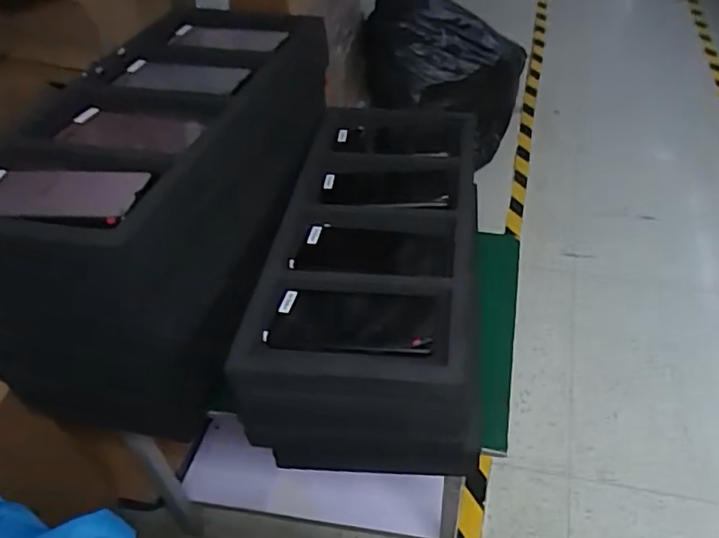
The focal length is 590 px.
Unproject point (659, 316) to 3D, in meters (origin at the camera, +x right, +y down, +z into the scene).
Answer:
(0.772, 0.123, 1.455)

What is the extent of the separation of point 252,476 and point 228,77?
70.7 cm

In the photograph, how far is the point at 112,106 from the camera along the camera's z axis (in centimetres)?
69.7

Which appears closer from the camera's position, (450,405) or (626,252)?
(450,405)

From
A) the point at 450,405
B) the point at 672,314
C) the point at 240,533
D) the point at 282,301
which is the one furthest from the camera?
the point at 672,314

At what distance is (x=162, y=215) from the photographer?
585mm

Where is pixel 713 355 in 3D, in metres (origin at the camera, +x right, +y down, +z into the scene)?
(0.865, 0.210, 1.364)

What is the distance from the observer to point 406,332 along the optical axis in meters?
0.576

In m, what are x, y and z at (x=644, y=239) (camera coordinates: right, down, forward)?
(0.825, -0.086, 1.640)

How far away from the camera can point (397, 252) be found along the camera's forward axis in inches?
26.15

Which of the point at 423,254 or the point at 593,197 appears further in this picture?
the point at 593,197

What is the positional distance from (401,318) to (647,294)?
3.821ft

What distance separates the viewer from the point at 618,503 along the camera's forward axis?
1.090 meters

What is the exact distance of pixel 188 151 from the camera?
61.4 cm

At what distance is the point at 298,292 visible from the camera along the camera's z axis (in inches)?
25.05

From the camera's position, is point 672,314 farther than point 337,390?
Yes

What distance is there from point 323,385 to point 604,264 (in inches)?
49.46

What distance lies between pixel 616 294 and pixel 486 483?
2.212 ft

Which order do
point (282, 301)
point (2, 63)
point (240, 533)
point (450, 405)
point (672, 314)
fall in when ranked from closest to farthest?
point (450, 405)
point (282, 301)
point (2, 63)
point (240, 533)
point (672, 314)

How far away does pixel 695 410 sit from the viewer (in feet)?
4.069

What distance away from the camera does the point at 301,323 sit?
612 mm

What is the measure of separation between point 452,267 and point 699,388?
0.997 meters

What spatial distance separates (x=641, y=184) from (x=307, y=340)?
1511 millimetres
